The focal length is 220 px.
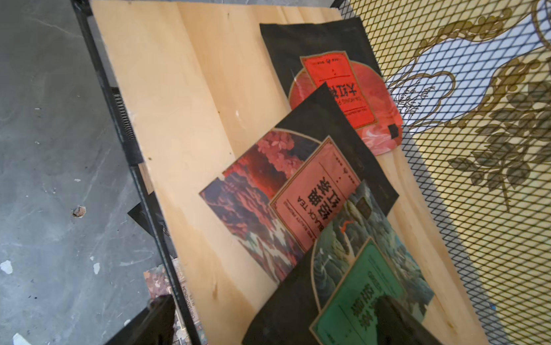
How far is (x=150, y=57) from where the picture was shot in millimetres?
99

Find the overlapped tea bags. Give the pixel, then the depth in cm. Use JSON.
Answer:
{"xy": [294, 200], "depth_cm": 10.4}

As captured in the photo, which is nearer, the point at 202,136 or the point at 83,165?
the point at 202,136

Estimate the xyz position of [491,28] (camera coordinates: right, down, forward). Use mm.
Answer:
(322, -200, 347)

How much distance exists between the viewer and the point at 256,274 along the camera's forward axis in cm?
9.2

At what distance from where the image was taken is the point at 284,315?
8.8 centimetres

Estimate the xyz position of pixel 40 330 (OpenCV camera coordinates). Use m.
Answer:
(-0.190, 0.119, 0.173)

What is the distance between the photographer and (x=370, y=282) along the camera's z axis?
0.11 metres

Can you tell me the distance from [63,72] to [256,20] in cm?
23.1

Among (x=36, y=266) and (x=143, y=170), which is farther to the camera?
(x=36, y=266)

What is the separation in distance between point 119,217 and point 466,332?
0.29 metres

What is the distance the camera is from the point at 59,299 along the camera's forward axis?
18.2 cm

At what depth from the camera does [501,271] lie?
0.41 meters

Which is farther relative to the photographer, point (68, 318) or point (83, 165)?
point (83, 165)

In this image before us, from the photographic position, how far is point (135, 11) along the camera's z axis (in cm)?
10.2

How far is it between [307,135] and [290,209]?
3.7cm

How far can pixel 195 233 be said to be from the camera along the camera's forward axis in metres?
0.09

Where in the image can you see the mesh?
(462, 186)

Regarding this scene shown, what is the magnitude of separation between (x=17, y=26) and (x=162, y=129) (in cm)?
27.5
